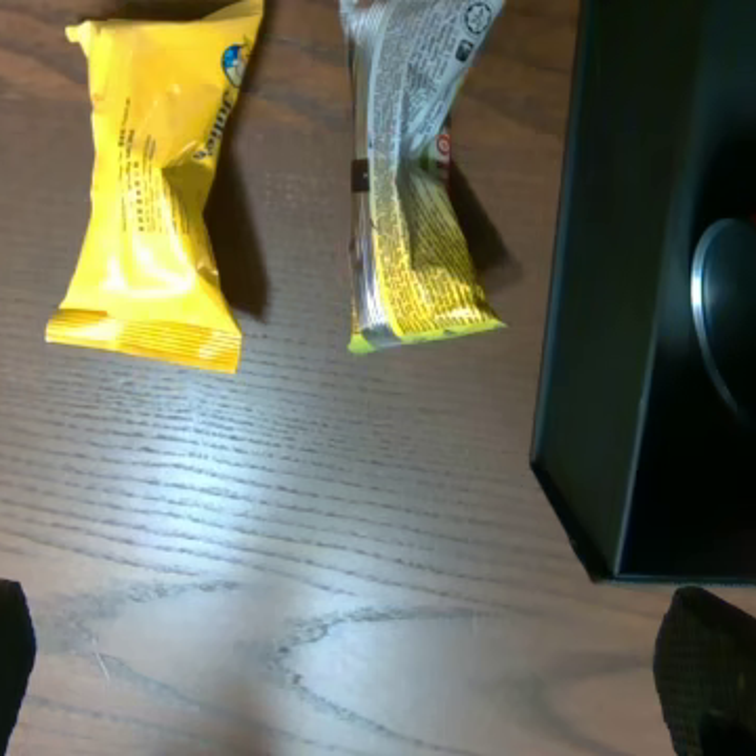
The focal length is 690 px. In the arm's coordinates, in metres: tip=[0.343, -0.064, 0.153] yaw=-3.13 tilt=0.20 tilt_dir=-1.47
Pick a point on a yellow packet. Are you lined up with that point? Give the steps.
Yellow packet: at (145, 305)
Where the gripper would land: (346, 359)
Offset right in the picture ≈ -0.064 m
Offset up in the picture ≈ 0.025 m
Picture right, in the arm's axes = (cos(yaw), sin(yaw)) = (cos(-3.13), sin(-3.13)) = (-1.000, -0.012)
Picture up, in the arm's axes = (-sin(yaw), cos(yaw)) = (0.012, -1.000)
Move = offset right * picture right + offset up * picture up = -0.064 * (-1.000, -0.012) + 0.025 * (0.012, -1.000) = (0.064, -0.024) m
New position = tip + move = (0.343, -0.064) + (0.064, -0.024) = (0.407, -0.088) m
Distance to move = sqrt(0.064^2 + (-0.024)^2) = 0.068 m
Lined up (within 0.02 m)? 0.068 >= 0.02, so no
